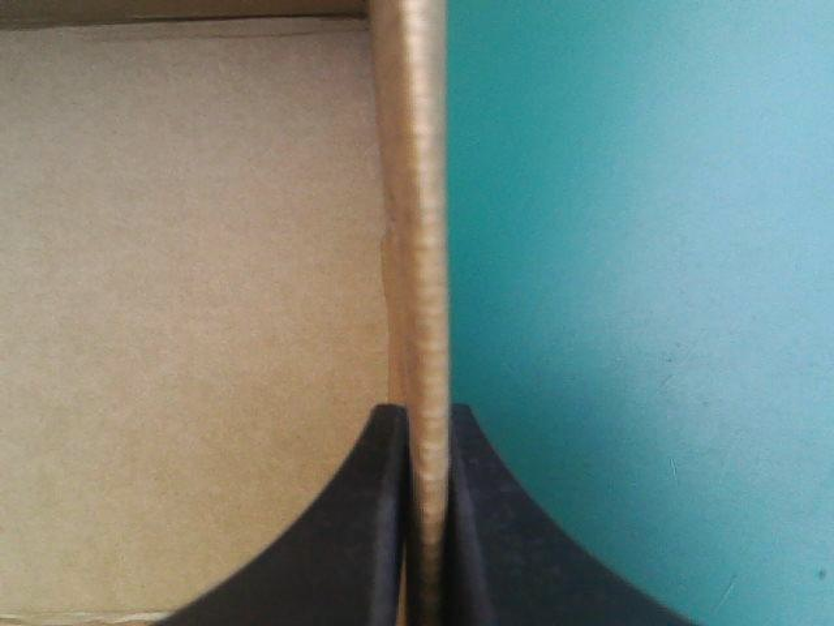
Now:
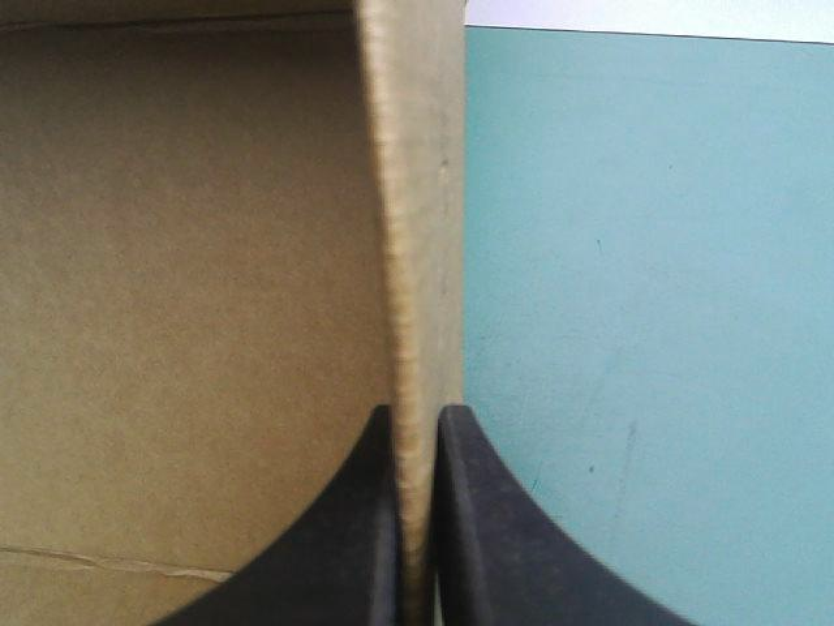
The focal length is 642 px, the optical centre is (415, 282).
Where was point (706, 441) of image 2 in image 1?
out of view
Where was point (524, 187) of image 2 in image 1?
[745, 142]
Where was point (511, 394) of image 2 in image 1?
[705, 447]
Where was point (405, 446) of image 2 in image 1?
moved
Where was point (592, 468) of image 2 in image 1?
[823, 573]
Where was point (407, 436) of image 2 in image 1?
moved
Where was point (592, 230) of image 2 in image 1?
out of view
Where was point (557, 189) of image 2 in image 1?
[797, 147]
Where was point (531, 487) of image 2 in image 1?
[726, 583]
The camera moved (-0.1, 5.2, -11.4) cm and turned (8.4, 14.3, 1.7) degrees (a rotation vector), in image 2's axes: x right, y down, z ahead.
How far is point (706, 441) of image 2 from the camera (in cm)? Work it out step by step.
Match in image 1: out of view, so can't triangulate
Estimated depth ≈ 42.2 cm
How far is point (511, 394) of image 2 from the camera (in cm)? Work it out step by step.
Match in image 1: (705, 447)
Lens distortion: small
Without the rotation = (705, 447) rotated by (-8.4, -14.3, -1.7) degrees = (543, 529)
Disparity in y = 529 - 394 = 135 px
Pixels from centre = 529 - 282 = 247 px
Depth = (focal length · move down - pixels from centre · move ahead) / disparity = (642 · 5.2 - 247 · (-11.4)) / 135 = (3338.4 - (-2815.8)) / 135 = 6154.2 / 135 = 45.6 cm
